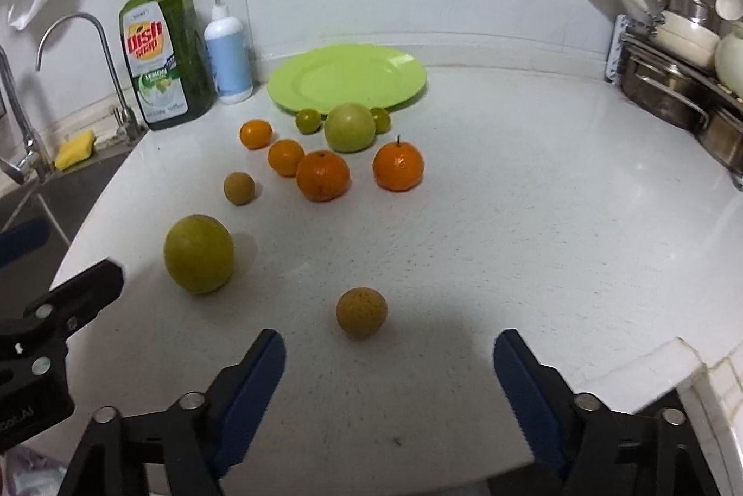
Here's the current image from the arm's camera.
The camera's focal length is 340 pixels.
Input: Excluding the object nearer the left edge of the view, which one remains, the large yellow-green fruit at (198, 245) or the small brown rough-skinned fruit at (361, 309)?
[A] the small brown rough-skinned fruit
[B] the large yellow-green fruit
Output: A
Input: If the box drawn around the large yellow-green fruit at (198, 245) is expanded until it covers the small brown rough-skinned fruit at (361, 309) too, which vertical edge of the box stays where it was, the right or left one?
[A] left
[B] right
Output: A
